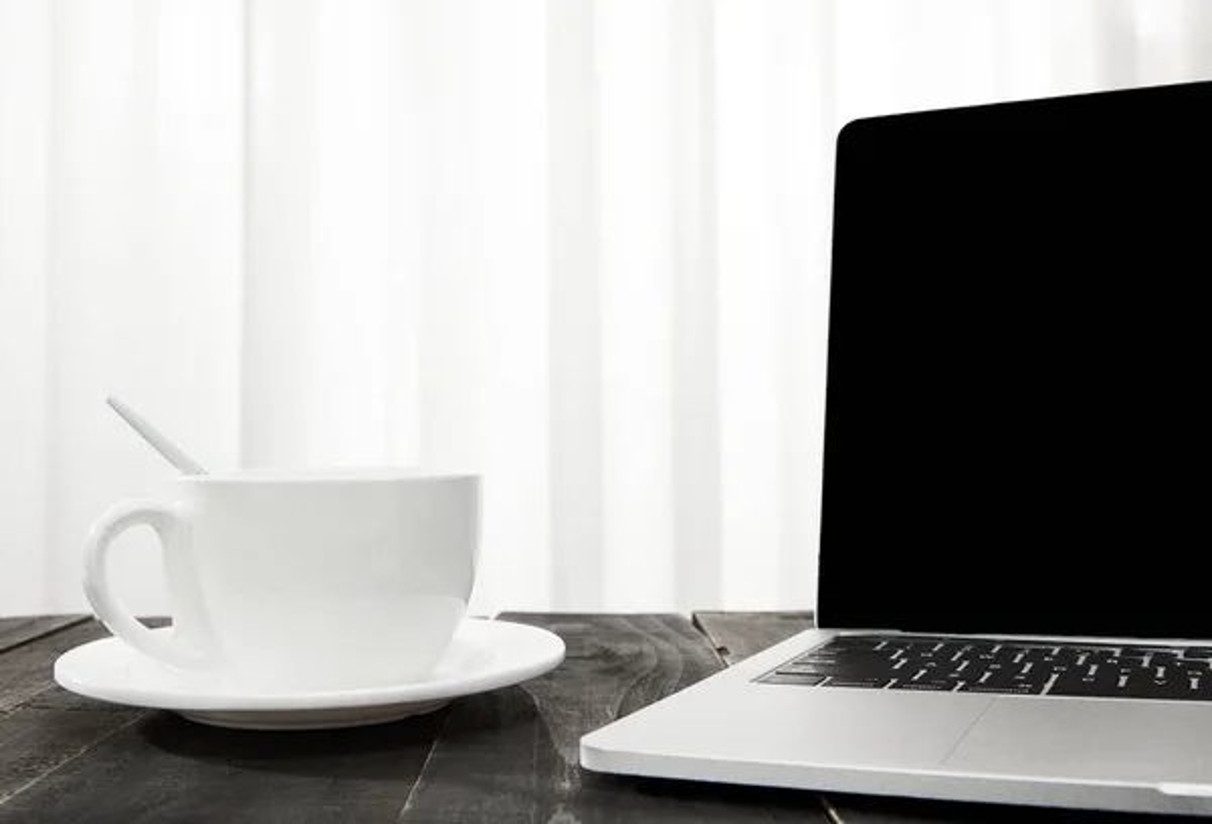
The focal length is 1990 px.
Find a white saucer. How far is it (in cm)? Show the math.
Location: (310, 711)
Edges: (59, 683), (560, 659)
Size in pixels = sqrt((560 - 59)**2 + (683 - 659)**2) = 502 px
True size ~ 15.4 cm
Distance from the camera = focal length * true size / size in pixels = 1990 * 15.4 / 502 = 61.0 cm
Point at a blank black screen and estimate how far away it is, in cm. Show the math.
Location: (1021, 370)
Edges: (996, 633), (1045, 99)
Size in pixels = sqrt((1045 - 996)**2 + (633 - 99)**2) = 536 px
True size ~ 20.7 cm
Distance from the camera = focal length * true size / size in pixels = 1990 * 20.7 / 536 = 76.9 cm
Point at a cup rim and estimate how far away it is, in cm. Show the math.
Location: (332, 475)
Edges: (174, 479), (477, 475)
Size in pixels = sqrt((477 - 174)**2 + (479 - 475)**2) = 303 px
True size ~ 9.8 cm
Distance from the camera = focal length * true size / size in pixels = 1990 * 9.8 / 303 = 64.4 cm
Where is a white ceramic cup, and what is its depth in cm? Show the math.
Location: (304, 574)
Edges: (85, 586), (473, 566)
Size in pixels = sqrt((473 - 85)**2 + (586 - 566)**2) = 389 px
True size ~ 11.8 cm
Distance from the camera = focal length * true size / size in pixels = 1990 * 11.8 / 389 = 60.4 cm
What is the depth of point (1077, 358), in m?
0.763
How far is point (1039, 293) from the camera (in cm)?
77.3
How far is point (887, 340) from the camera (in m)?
0.792
